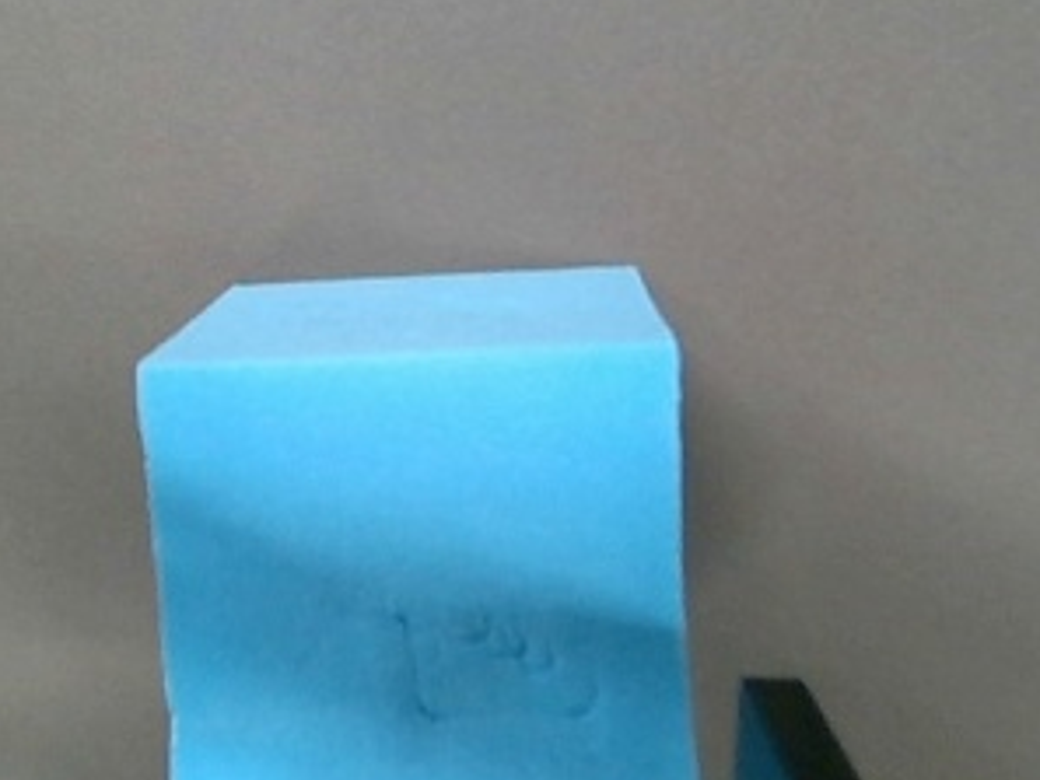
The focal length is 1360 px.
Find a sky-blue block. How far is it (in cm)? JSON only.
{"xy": [411, 473], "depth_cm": 14.7}
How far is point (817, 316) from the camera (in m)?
0.202
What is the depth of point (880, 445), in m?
0.203
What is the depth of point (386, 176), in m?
0.203
